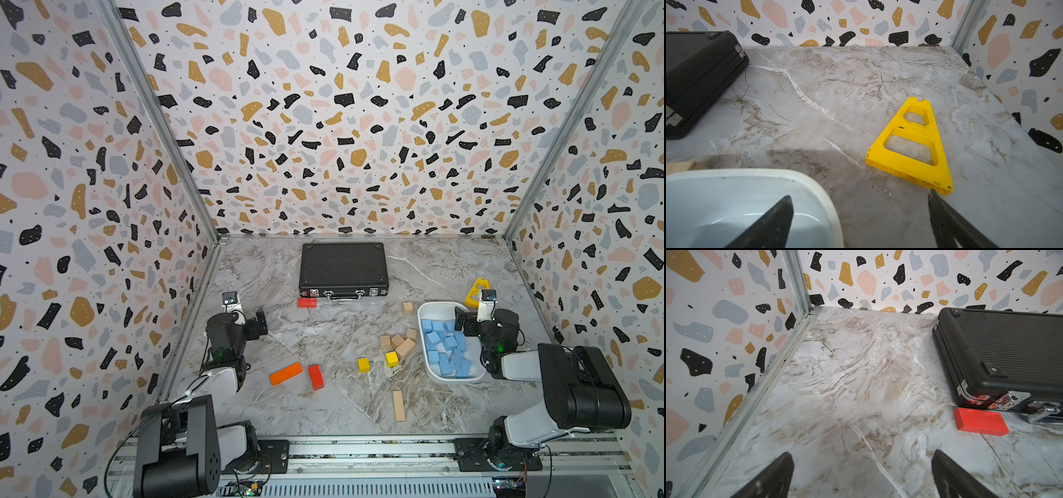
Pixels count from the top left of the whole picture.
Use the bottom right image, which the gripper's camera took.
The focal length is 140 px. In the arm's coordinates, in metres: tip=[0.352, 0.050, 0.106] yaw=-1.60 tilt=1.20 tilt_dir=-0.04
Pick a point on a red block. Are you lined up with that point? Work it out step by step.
Red block: at (981, 421)
Where the gripper would land if it went straight down: (860, 480)
Offset right in the picture: about 0.172 m
Offset up in the picture: about 0.064 m
Picture right, in the arm's axes = (cos(yaw), sin(yaw)) = (cos(-1.60), sin(-1.60)) = (-0.029, -1.000)
Picture up, in the arm's axes = (-sin(yaw), cos(yaw)) = (1.000, -0.029)
Move = offset right * picture right + offset up * picture up = 0.172 * (-0.029, -1.000) + 0.064 * (1.000, -0.029) = (0.059, -0.174) m
New position = tip + move = (0.352, 0.050) + (0.059, -0.174) = (0.411, -0.124) m
Length of the move = sqrt(0.059^2 + (-0.174)^2) = 0.184 m
Lined up (within 0.02 m)? 0.184 >= 0.02, so no
